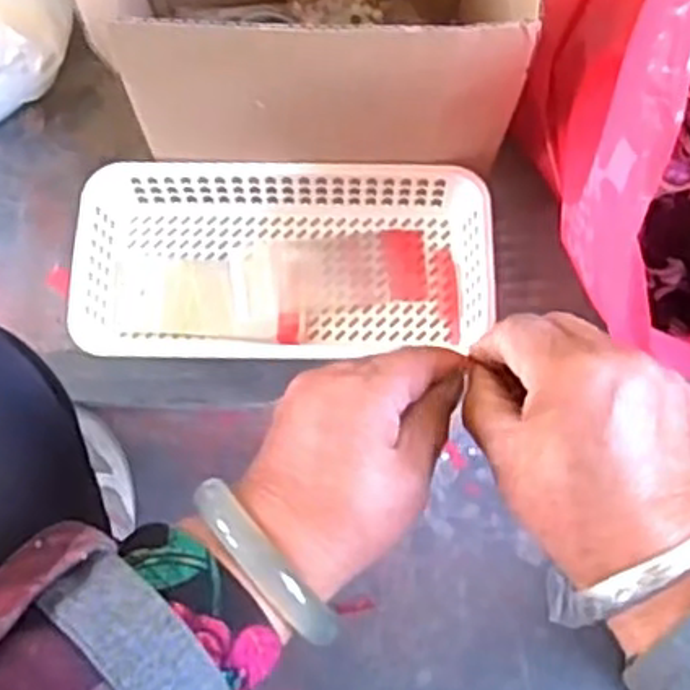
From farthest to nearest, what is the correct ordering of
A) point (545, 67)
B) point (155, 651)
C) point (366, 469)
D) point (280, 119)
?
point (545, 67) > point (280, 119) > point (366, 469) > point (155, 651)

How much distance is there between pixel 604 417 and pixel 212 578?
148 mm

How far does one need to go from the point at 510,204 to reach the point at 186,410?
33.2 centimetres

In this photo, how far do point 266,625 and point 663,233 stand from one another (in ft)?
1.257

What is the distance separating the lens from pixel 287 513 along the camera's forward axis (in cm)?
36.5

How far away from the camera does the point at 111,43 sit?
47.7cm

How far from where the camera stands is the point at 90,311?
0.622 m

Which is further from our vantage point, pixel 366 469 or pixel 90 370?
pixel 90 370

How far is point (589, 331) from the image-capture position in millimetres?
367

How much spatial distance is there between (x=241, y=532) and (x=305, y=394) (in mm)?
56

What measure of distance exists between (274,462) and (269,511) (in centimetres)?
1.9

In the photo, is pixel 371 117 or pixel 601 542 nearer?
pixel 601 542

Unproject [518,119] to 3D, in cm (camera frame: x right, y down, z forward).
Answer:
(12.0, -15.6, 65.0)

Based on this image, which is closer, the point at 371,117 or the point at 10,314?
the point at 371,117

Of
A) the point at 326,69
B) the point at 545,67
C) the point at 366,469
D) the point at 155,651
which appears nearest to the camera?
the point at 155,651

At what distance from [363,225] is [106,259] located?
6.96 inches

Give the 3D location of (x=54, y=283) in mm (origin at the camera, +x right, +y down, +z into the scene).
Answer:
(-198, -43, 652)

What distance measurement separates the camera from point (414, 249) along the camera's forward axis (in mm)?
664

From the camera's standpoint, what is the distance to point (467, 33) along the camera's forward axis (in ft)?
1.518

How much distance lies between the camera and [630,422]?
34.7cm

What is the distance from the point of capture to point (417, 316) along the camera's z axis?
25.68 inches

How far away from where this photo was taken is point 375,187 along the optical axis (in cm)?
64.9

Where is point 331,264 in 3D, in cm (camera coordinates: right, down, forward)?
(-0.9, -5.6, 65.7)
